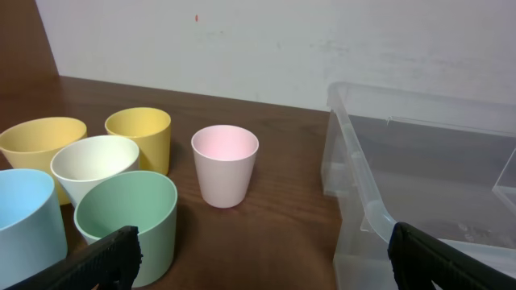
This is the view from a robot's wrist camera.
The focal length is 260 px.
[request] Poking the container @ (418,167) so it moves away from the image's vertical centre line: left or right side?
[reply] Left.
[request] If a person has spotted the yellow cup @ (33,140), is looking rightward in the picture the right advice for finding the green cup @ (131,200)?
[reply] Yes.
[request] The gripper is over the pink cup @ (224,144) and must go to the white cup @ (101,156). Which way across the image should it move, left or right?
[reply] Left.
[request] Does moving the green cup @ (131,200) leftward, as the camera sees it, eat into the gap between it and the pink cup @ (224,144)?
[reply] No.
